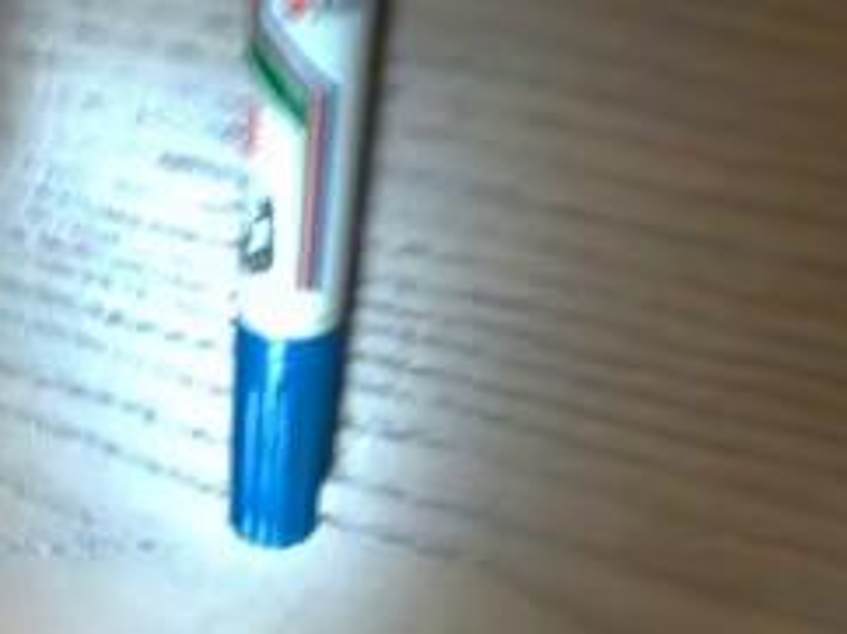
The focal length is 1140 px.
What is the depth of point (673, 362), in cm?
16.0
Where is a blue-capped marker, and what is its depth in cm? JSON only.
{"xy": [285, 443], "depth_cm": 16.1}
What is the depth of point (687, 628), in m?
0.18
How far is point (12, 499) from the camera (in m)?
0.20
